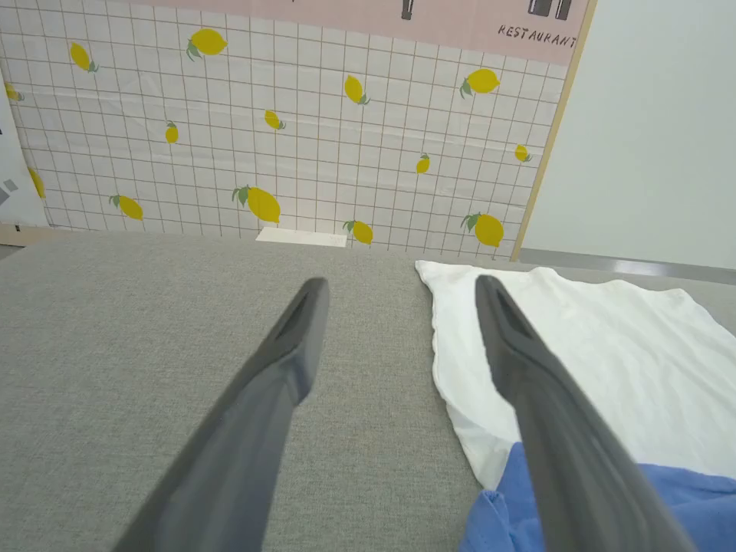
**Along the viewing direction, how far away is point (18,197)? [cm] No need to be exact. Tell me briefly.**
Close to 100 cm.

**Which one's further back, point (478,434) or point (308,27)? Answer in a sentence.**
Point (308,27) is more distant.

**Depth to point (36,123), please. [cm] No need to be exact. Tell me briefly.**
Estimated at 89 cm.

**depth from camera for point (726,438)
[cm] No need to be exact. Tell me briefly.**
27 cm from the camera.

**How far back from the lens is point (115,527)? [cm] No need to be exact. Answer in a sentence.**
Its depth is about 20 cm.

